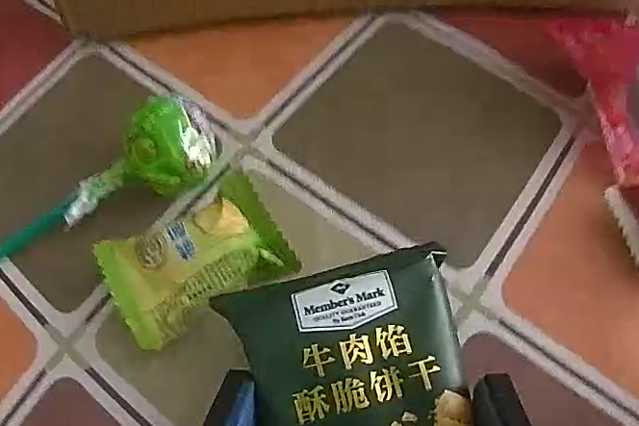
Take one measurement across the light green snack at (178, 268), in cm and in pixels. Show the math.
Actual size: about 4.2 cm
Endpoints: (116, 302), (270, 218)
Size in pixels = sqrt((270 - 116)^2 + (302 - 218)^2) = 175 px
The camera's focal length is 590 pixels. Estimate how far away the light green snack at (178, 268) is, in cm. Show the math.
Distance = focal length * actual size / size in pixels = 590 * 4.2 / 175 = 14.2 cm
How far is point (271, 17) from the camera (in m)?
0.183
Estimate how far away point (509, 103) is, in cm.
17.4
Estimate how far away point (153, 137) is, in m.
0.133
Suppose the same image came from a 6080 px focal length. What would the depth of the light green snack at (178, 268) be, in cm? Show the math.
Distance = focal length * actual size / size in pixels = 6080 * 4.2 / 175 = 145.9 cm
